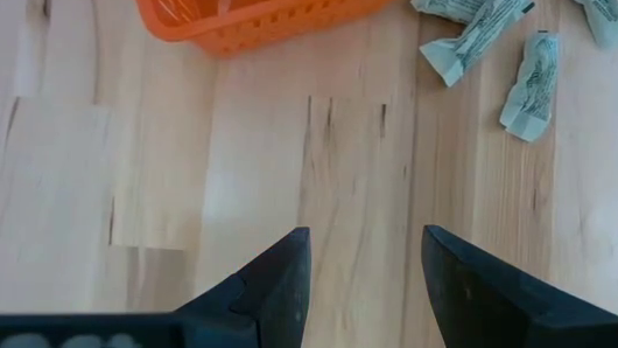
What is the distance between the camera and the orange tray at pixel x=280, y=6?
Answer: Close to 12.7 cm.
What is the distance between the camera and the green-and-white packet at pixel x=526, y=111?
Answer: Close to 19.0 cm.
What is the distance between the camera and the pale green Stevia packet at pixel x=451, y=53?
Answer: Close to 18.1 cm.
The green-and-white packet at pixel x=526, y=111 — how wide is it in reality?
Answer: That'd be about 1.8 cm.
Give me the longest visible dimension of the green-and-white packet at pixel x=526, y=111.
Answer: I'd guess 5.5 cm.
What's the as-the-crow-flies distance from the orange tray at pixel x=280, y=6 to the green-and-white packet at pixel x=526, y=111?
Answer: 13.3 cm or so.
